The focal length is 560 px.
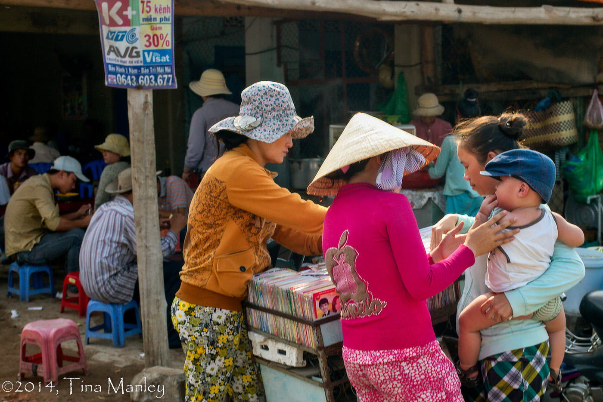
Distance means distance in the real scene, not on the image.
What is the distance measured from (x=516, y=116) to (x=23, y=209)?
569 centimetres

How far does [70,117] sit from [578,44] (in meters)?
11.2

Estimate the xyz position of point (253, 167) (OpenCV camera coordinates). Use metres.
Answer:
(-0.22, -0.15, 2.52)

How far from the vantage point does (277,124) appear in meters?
2.56

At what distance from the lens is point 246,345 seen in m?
2.76

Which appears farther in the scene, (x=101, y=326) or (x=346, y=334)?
(x=101, y=326)

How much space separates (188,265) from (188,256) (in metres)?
0.05

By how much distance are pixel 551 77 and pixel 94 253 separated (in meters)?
5.51

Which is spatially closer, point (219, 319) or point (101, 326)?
point (219, 319)

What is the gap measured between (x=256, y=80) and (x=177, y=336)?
461 cm

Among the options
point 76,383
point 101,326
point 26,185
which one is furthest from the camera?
point 26,185

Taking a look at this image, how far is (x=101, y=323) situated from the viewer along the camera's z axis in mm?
5520

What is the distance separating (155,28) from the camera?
3.68 meters

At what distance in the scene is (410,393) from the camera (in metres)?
1.89

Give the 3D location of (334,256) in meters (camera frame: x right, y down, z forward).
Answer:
(0.11, 0.19, 1.96)

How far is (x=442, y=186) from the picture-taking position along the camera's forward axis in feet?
20.9

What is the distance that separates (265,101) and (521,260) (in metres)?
1.29

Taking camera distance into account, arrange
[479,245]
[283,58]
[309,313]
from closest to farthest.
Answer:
[479,245]
[309,313]
[283,58]

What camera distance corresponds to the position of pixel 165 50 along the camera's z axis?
372 cm

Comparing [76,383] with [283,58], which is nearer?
[76,383]

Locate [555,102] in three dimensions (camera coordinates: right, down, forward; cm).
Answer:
(299, -116, 654)

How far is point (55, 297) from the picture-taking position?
252 inches

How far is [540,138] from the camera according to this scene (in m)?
6.61
